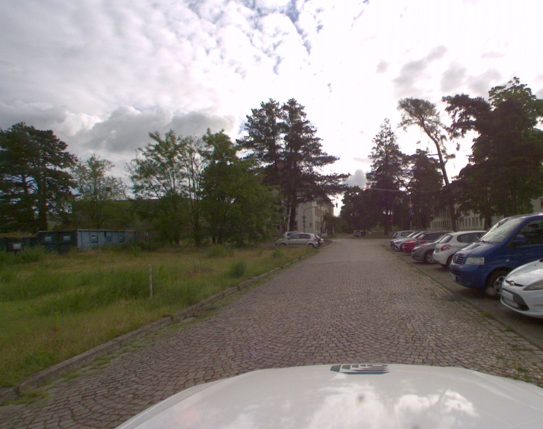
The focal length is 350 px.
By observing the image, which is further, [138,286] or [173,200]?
[173,200]

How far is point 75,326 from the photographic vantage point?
6.73m

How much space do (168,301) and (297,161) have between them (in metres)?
40.3

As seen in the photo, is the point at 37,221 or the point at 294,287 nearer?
the point at 294,287

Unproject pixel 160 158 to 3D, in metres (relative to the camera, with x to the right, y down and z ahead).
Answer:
(-9.05, -4.65, 33.80)

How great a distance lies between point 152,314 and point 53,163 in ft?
223

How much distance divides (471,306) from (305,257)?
638 inches

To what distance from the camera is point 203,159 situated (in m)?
30.8

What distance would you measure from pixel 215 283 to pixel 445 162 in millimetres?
42987

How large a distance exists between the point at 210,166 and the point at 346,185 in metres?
25.0

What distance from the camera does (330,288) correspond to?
356 inches

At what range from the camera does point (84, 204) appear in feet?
196

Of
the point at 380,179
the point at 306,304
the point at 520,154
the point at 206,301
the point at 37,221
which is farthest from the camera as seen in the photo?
the point at 380,179

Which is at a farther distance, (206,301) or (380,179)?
(380,179)

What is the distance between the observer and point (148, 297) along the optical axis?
8586 millimetres

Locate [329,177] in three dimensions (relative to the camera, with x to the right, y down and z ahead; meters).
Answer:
(8.80, -5.36, 51.80)

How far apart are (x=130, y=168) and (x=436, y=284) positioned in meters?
28.5

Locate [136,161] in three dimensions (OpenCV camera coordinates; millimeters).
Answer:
(-10292, -4094, 31893)

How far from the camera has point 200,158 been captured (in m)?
30.6

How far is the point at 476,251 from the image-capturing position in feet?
23.9

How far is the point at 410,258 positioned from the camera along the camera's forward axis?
1822cm

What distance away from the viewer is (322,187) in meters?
52.1

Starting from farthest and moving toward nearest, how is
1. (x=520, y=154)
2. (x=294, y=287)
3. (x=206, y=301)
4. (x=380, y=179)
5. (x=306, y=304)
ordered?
(x=380, y=179)
(x=520, y=154)
(x=294, y=287)
(x=206, y=301)
(x=306, y=304)
